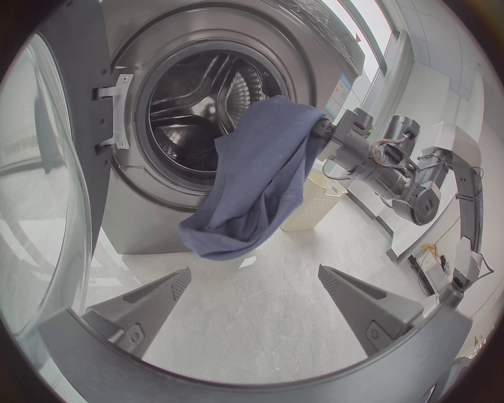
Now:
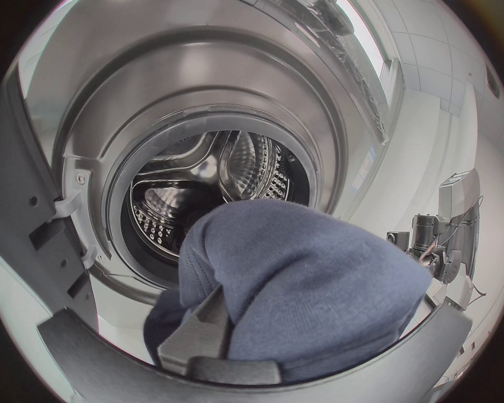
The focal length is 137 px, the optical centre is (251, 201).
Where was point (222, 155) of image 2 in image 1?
[220, 93]
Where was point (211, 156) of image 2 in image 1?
[211, 94]
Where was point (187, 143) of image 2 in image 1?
[192, 83]
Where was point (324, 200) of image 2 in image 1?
hidden
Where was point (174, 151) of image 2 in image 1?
[180, 92]
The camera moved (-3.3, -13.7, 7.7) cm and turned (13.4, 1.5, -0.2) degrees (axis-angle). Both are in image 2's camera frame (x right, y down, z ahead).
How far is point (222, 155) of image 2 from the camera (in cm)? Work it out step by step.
Match in image 1: (220, 93)
Lens distortion: too large to triangulate
Depth ≈ 39.6 cm
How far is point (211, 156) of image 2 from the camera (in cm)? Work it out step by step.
Match in image 1: (211, 94)
Lens distortion: too large to triangulate
Depth ≈ 38.1 cm
